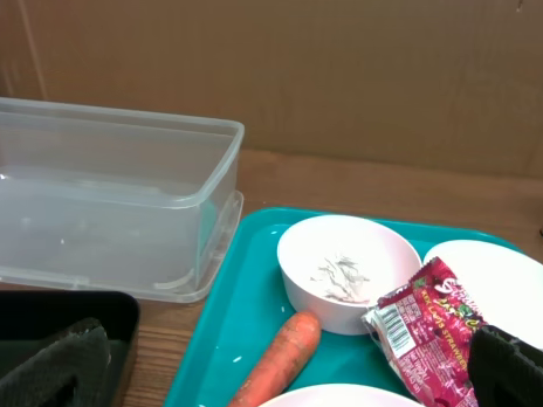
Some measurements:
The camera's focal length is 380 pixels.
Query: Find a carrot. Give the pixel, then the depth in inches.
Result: [283, 363], 9.8 inches
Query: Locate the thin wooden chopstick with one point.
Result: Thin wooden chopstick not visible
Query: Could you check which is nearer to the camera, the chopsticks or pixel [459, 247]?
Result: Not in view
